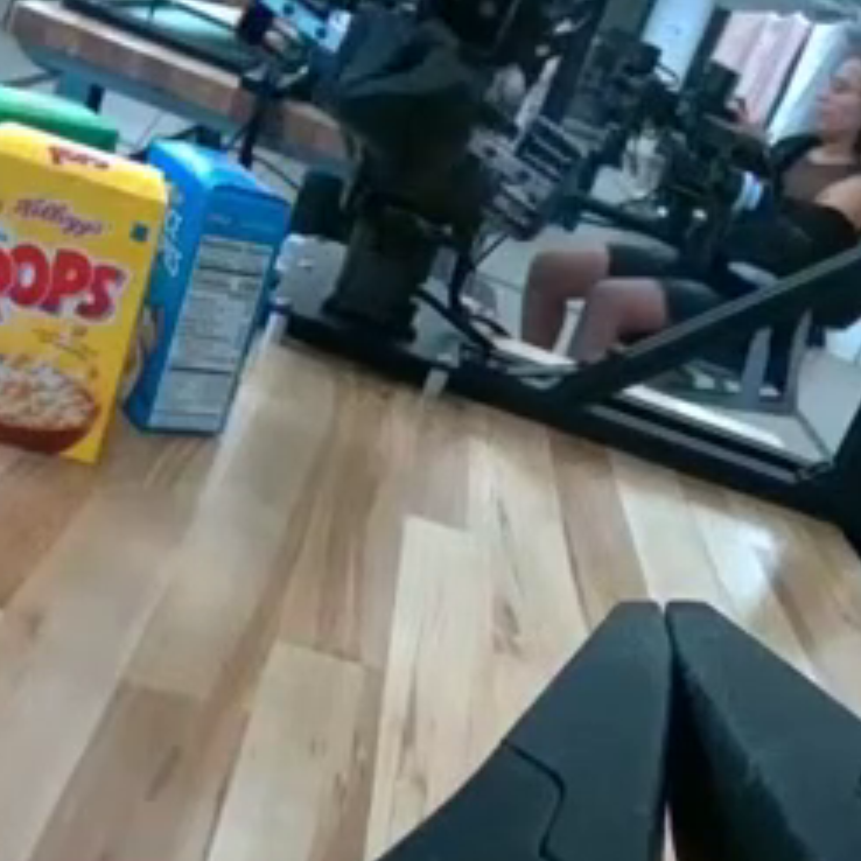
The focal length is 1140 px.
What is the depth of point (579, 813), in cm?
6.5
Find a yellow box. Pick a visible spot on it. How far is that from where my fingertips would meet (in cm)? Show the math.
Where the fingertips would meet: at (676, 658), depth: about 11.0 cm
Yellow box: at (40, 309), depth: about 45.5 cm
Ahead = object depth - fingertip depth = 45.5 - 11.0 = 34.5 cm
Right of the fingertips: about -22.4 cm
Down from the fingertips: about -8.0 cm
Distance = sqrt(ahead^2 + right^2 + down^2) = sqrt(34.5^2 + (-22.4)^2 + (-8.0)^2) = 41.9 cm
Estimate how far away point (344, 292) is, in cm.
73.9
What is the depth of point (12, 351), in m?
0.459
